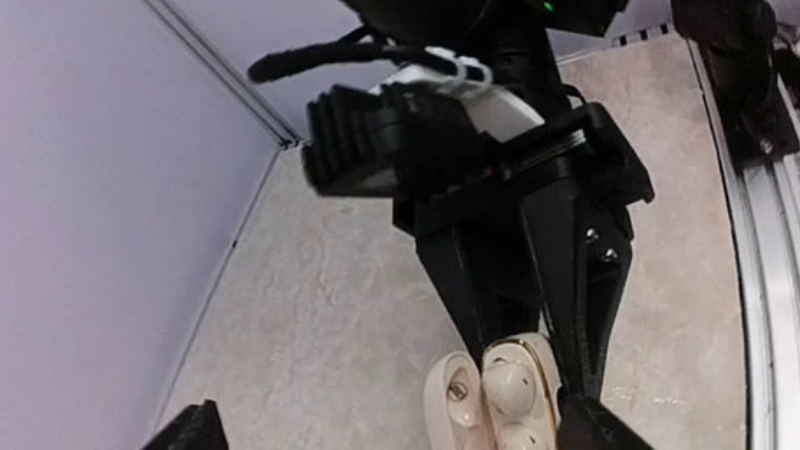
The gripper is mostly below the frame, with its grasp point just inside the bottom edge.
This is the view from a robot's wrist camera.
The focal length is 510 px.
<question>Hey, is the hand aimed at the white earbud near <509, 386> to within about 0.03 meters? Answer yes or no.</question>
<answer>No.</answer>
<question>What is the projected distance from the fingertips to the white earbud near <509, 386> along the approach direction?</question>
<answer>About 0.037 meters.</answer>
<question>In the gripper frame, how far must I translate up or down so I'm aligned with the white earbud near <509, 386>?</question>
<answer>0.031 meters down.</answer>
